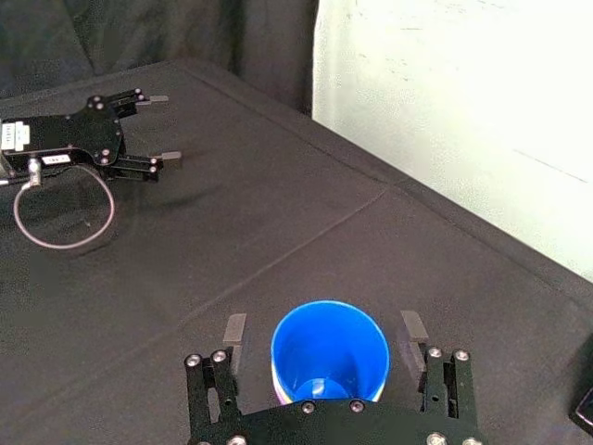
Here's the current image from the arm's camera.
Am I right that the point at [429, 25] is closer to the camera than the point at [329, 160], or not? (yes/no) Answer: no
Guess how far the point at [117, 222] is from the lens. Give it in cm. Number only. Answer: 41.7
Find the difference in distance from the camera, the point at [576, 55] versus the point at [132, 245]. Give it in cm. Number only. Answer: 10.8
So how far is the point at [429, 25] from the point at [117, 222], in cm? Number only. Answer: 61.7
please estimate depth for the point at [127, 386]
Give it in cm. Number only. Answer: 28.5
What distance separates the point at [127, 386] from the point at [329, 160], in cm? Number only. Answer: 36.2
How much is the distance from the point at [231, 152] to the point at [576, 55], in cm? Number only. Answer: 50.0
